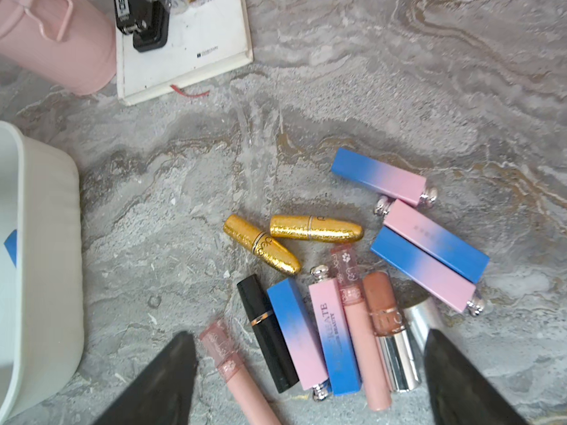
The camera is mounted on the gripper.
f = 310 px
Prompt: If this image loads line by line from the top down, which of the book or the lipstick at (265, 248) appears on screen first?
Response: the book

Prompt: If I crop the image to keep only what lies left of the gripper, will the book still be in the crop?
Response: yes

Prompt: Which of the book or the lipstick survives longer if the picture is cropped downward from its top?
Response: the lipstick

